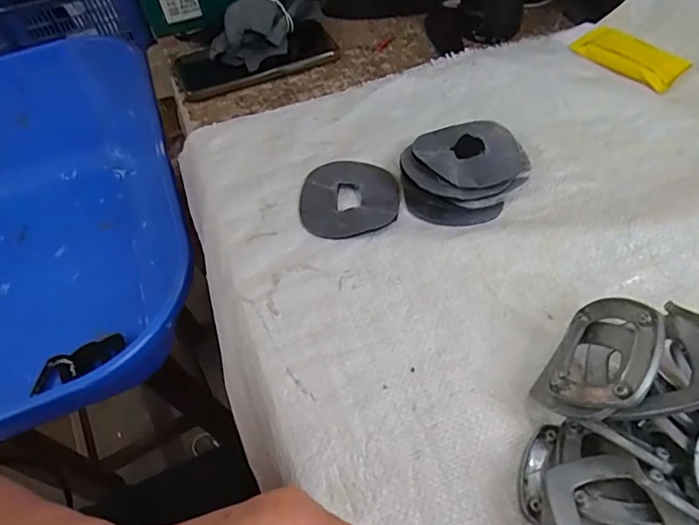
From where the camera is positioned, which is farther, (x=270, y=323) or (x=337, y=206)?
(x=337, y=206)

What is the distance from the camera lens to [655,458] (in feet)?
0.768

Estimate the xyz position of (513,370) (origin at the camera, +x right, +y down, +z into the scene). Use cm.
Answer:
(10.0, 6.6, 31.0)

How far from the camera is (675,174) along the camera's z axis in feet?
1.278

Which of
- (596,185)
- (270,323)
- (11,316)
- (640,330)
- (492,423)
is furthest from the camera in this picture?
(11,316)

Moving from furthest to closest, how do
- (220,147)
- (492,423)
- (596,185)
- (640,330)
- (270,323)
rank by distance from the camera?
(220,147)
(596,185)
(270,323)
(492,423)
(640,330)

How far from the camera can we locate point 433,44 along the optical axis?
0.559 meters

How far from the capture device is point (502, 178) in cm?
38.7

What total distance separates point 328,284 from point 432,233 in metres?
0.088

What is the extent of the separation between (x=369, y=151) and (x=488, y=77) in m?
0.148

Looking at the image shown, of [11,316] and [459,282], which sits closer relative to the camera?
[459,282]

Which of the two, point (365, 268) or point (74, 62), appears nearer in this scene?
point (365, 268)

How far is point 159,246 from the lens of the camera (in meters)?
0.705

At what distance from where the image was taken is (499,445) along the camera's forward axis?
0.283m

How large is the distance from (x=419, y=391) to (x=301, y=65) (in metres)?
0.373

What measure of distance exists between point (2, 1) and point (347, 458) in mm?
1758

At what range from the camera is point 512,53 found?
512 millimetres

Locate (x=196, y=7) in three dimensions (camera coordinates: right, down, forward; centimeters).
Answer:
(-17.5, -29.2, 58.7)

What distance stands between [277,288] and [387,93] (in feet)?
0.792

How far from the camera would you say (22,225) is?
808mm

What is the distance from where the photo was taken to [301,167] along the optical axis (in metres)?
0.435

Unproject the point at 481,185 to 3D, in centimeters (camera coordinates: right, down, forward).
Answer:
(10.0, -5.9, 38.4)

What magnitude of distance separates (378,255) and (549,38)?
1.088 ft
